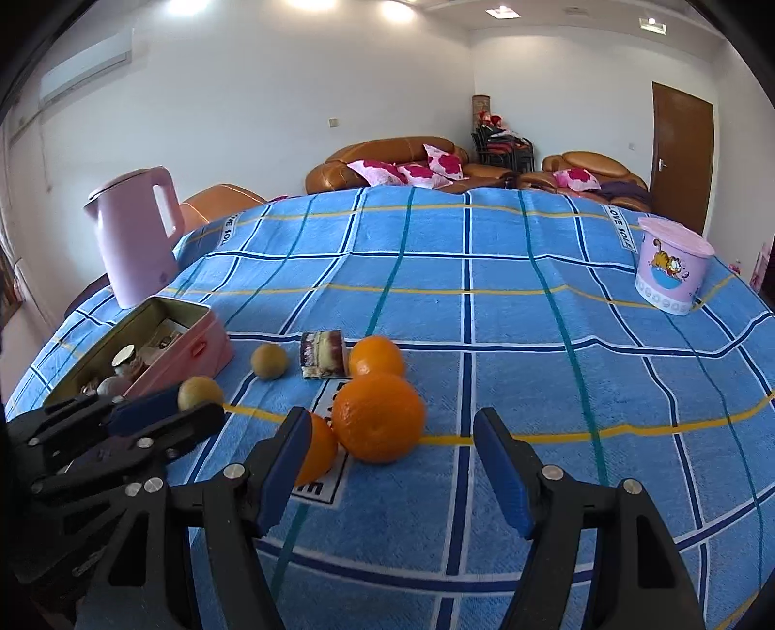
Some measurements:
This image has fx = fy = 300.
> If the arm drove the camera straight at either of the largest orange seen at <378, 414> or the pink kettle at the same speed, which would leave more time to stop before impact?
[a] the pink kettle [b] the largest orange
a
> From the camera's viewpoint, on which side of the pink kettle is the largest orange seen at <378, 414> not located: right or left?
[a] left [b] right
a
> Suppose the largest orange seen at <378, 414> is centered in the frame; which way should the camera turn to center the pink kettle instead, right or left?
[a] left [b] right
a
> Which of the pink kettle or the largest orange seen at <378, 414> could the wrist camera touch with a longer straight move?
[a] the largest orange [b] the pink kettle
b
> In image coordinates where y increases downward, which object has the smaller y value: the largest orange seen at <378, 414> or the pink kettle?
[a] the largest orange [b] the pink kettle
b
